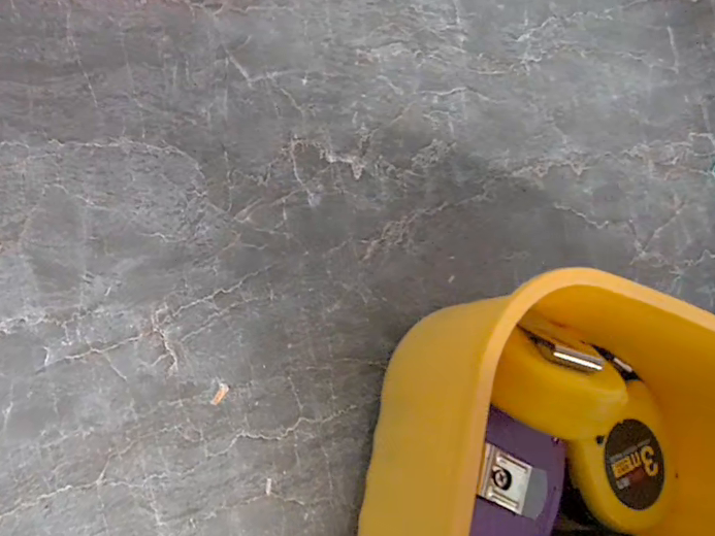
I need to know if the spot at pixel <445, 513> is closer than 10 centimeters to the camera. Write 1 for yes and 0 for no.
0

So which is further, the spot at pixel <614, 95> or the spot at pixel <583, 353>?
the spot at pixel <614, 95>

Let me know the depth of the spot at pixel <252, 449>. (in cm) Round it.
27 centimeters

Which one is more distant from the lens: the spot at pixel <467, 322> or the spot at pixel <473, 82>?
the spot at pixel <473, 82>

